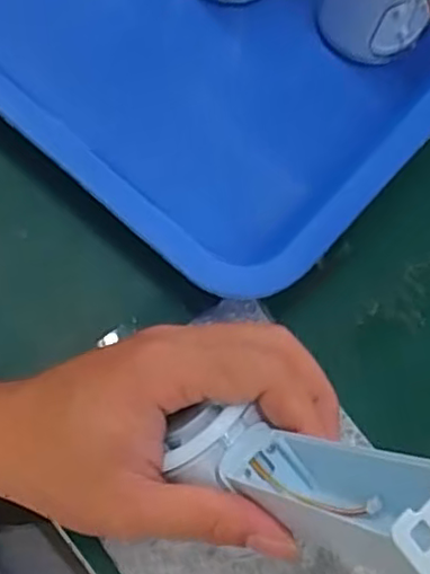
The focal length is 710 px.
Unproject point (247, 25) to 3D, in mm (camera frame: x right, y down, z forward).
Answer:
(15, -133, 396)

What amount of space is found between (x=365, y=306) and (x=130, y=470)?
0.152 m

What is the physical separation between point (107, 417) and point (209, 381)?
38mm

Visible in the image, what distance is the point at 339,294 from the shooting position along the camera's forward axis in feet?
1.122

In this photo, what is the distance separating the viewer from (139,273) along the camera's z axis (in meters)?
0.339

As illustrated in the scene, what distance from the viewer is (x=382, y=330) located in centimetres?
34.2

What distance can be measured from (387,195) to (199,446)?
159 mm

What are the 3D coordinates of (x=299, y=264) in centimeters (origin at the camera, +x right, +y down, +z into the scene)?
(3.6, -0.8, 31.2)

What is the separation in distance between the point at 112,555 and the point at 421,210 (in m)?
0.213

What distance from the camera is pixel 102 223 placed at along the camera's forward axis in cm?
33.1

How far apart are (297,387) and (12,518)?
355mm

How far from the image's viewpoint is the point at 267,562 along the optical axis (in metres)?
0.301

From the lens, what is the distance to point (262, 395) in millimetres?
246

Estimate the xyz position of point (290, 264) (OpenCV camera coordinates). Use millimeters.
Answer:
(32, -8, 311)

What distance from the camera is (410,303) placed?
13.61 inches

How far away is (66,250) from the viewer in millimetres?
343

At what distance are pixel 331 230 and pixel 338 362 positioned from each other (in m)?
0.064

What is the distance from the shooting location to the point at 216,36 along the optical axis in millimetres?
407
